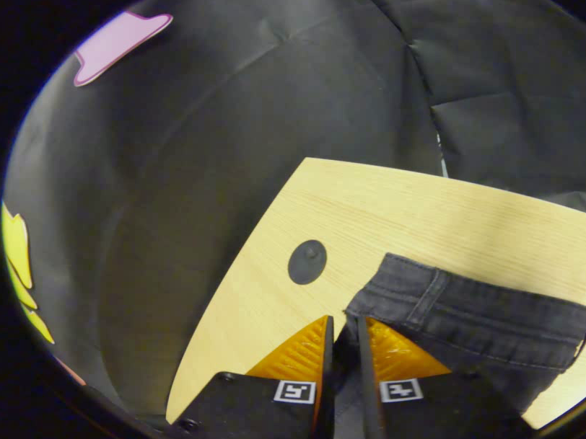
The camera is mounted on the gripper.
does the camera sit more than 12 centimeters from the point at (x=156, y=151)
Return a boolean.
true
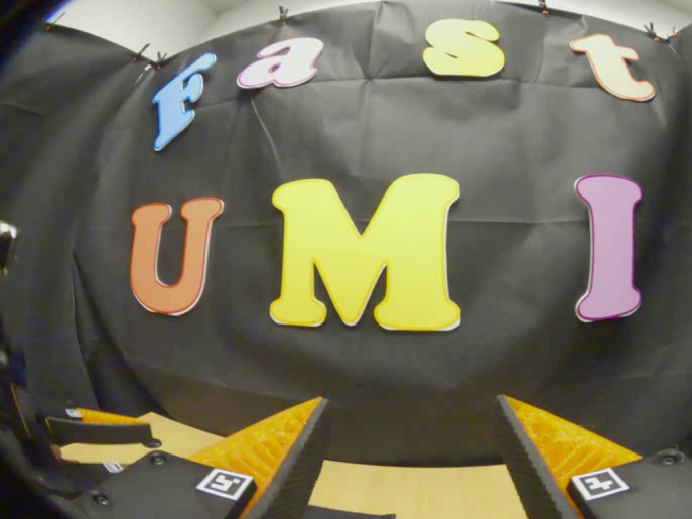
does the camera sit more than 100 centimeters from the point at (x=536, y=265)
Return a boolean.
false
